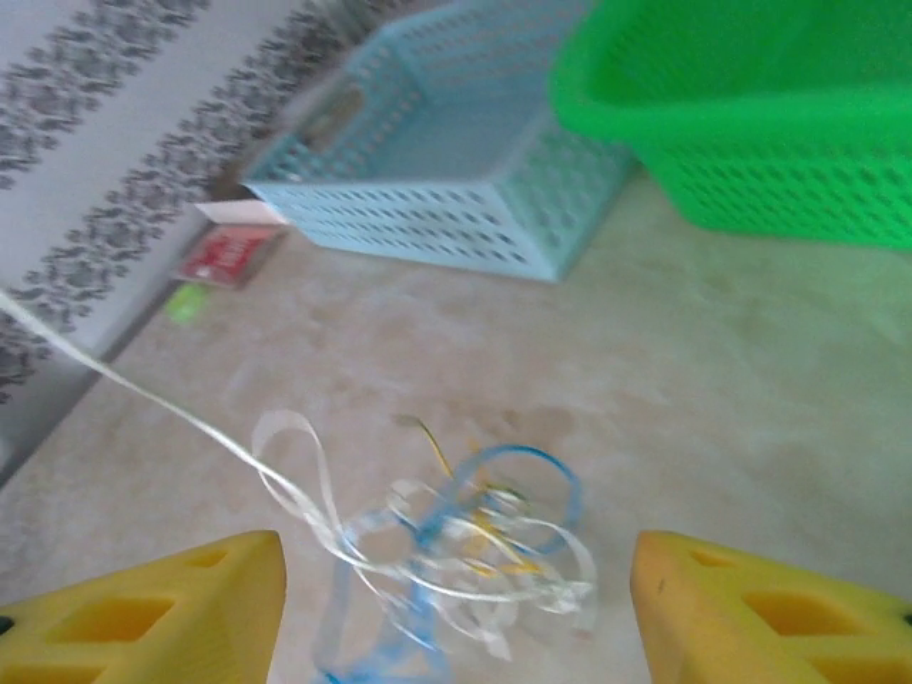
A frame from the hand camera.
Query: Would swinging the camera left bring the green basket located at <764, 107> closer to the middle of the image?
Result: No
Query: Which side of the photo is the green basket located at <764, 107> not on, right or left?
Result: Left
